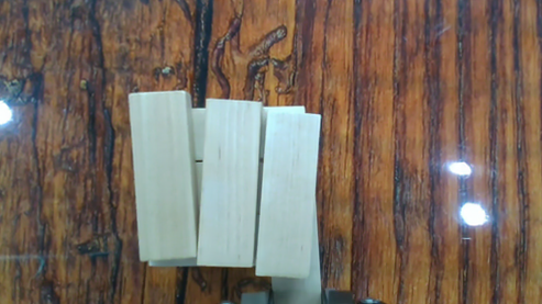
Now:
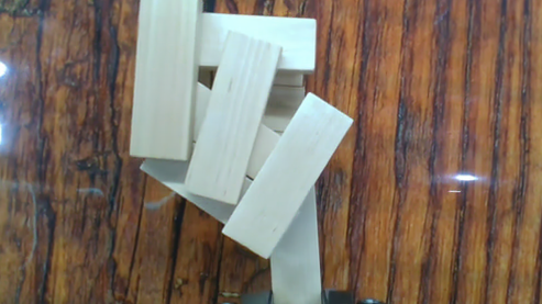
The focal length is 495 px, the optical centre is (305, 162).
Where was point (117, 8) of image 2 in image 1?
[109, 91]
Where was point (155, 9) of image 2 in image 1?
[145, 114]
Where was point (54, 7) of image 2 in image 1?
[47, 94]
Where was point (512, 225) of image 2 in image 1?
[516, 281]
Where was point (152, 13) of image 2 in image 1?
[142, 118]
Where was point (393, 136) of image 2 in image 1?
[390, 199]
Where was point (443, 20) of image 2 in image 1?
[433, 81]
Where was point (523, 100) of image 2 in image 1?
[519, 155]
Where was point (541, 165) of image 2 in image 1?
[541, 219]
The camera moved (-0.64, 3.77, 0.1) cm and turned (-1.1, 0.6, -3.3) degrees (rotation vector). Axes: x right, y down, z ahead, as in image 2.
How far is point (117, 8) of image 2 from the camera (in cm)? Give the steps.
Match in image 1: (109, 91)
Lens distortion: small
Corrected for the turn = (109, 91) rotated by (1.1, -0.6, 3.3) degrees = (107, 70)
Parallax in y = 70 - 8 = 62 px
Pixels from centre = 70 - 162 = -92 px
Depth = (focal length * move down - pixels from centre * move ahead) / parallax = (495 * 3.77 - (-92) * 0.1) / 62 = (1866.15 - (-9.2)) / 62 = 1875.35 / 62 = 30.2 cm
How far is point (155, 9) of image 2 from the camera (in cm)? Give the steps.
Match in image 1: (145, 114)
Lens distortion: small
Corrected for the turn = (145, 114) rotated by (1.1, -0.6, 3.3) degrees = (142, 95)
Parallax in y = 95 - 9 = 86 px
Pixels from centre = 95 - 162 = -67 px
Depth = (focal length * move down - pixels from centre * move ahead) / parallax = (495 * 3.77 - (-67) * 0.1) / 86 = (1866.15 - (-6.7)) / 86 = 1872.85 / 86 = 21.8 cm
